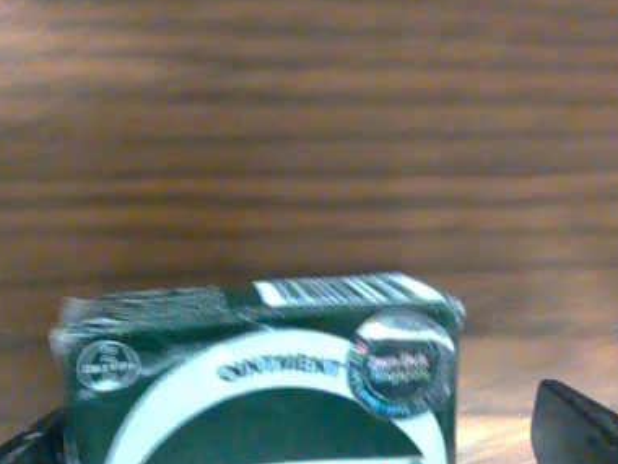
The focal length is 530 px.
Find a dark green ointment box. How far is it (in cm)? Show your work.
Pixel: (262, 411)
Endpoints: (69, 408), (454, 408)
Size in the image = 454 − 69 = 385 px
Physical size ≈ 6.0 cm
Distance = focal length × physical size / size in the image = 530 × 6.0 / 385 = 8.3 cm
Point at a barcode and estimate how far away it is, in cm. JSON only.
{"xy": [382, 288], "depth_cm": 9.3}
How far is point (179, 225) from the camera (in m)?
0.099
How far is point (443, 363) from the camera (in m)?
0.085
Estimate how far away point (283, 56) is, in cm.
9.9
